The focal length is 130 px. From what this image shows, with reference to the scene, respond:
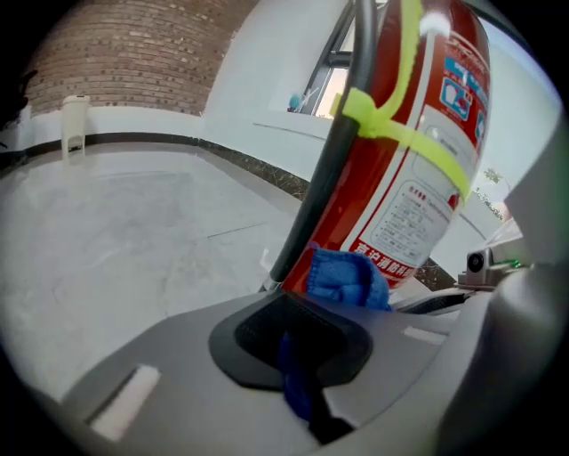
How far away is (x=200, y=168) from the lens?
1.811 ft

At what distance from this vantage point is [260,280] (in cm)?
19.1

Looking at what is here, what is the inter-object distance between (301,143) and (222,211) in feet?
1.621

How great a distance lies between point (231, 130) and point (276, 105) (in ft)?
1.389

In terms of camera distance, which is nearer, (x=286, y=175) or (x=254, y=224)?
(x=254, y=224)

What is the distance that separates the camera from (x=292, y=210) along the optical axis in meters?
0.478

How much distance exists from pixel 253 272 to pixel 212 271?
2.38 inches

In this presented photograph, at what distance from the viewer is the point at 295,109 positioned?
1.923 ft

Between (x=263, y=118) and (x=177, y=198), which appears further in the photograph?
(x=263, y=118)

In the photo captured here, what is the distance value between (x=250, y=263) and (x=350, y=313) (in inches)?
6.83

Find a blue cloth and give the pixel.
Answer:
(348,278)

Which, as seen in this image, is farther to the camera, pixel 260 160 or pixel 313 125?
pixel 260 160

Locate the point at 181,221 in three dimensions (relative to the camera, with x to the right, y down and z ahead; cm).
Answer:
(-20.1, -0.9, 22.9)

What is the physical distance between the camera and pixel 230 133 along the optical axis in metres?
0.866

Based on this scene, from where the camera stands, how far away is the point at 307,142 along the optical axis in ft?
1.818

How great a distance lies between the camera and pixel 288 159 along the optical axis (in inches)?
24.80

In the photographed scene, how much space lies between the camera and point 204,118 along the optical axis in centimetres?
109.9

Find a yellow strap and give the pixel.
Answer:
(404, 134)

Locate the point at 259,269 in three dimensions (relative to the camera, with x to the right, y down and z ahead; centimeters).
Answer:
(-3.9, 7.0, 20.7)
